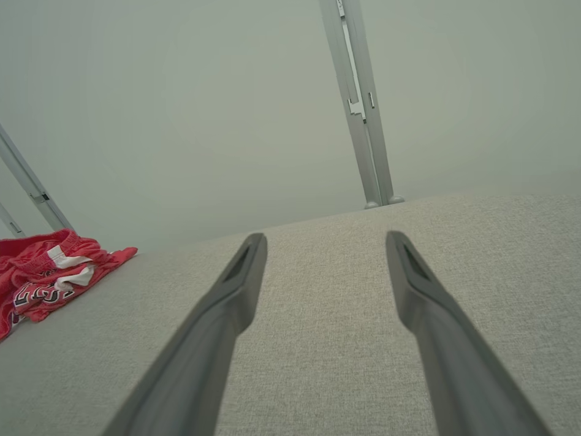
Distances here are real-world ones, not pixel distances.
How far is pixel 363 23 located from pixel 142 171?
688mm

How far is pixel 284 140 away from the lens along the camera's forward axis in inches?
29.72

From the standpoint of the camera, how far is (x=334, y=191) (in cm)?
78.8

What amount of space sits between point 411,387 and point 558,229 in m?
0.24

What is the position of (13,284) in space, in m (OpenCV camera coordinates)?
(-0.469, 0.112, 0.534)

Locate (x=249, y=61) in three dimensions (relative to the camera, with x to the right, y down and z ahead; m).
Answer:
(-0.092, -0.354, 0.687)

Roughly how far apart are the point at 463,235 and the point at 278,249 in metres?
0.24

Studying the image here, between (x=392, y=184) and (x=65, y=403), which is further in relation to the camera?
(x=392, y=184)

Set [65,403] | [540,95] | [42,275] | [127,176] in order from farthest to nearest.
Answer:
[127,176] > [540,95] > [42,275] > [65,403]

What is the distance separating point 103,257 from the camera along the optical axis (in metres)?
0.58

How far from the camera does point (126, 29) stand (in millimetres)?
715

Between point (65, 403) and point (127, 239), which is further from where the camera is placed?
point (127, 239)

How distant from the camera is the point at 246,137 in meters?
0.77

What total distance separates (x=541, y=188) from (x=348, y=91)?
43.7cm

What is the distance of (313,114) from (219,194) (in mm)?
347

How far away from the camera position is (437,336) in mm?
69

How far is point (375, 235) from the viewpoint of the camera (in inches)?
15.37

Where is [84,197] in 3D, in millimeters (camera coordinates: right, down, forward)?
(-638, -65, 982)

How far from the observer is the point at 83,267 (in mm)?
538

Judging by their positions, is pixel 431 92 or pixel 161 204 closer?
pixel 431 92

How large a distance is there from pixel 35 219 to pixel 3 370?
29.29 inches

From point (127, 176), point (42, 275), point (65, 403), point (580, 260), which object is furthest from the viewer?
point (127, 176)

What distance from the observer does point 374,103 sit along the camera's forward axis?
674 mm
